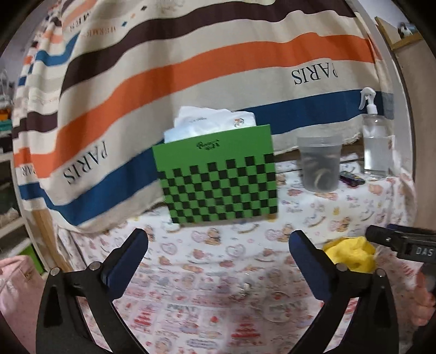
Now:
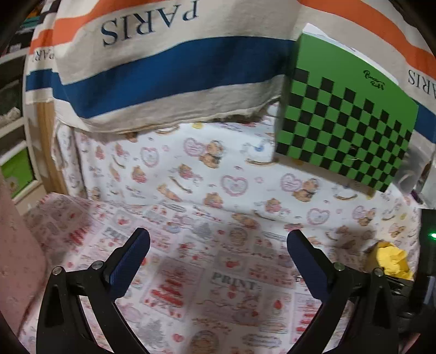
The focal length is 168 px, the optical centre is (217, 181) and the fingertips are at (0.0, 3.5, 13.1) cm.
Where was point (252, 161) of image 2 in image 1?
[170, 231]
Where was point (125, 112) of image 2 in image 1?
[96, 220]
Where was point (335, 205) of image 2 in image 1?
[243, 238]
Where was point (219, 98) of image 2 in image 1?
[141, 198]
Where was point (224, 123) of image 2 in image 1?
[151, 211]
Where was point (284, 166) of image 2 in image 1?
[188, 227]
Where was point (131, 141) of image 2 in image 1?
[107, 235]
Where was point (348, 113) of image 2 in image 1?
[200, 181]
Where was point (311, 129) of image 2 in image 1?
[183, 203]
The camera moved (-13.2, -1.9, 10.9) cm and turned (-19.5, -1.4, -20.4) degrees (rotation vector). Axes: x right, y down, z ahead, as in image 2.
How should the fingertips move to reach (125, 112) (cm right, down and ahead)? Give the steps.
Same point in image 1: (96, 220)
Lens distortion: too large to triangulate
Depth by eye ~ 18.2 cm
Right of the camera ~ -12.0 cm
Down from the camera ~ -9.0 cm
Offset = (right, down, depth) - fingertips = (-12.0, -9.0, 18.2) - (0.0, 3.5, 13.1) = (-12.0, -12.5, 5.1) cm
Would closing now pinch that exact spot? no
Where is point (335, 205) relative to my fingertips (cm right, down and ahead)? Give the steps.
Same point in image 1: (243, 238)
Lens distortion: too large to triangulate
Depth by eye ~ 19.0 cm
Right of the camera ~ 16.6 cm
Down from the camera ~ 3.3 cm
Offset = (right, down, depth) - fingertips = (16.6, 3.3, 19.0) - (0.0, 3.5, 13.1) = (16.6, -0.2, 5.9) cm
Would closing now pinch that exact spot? no
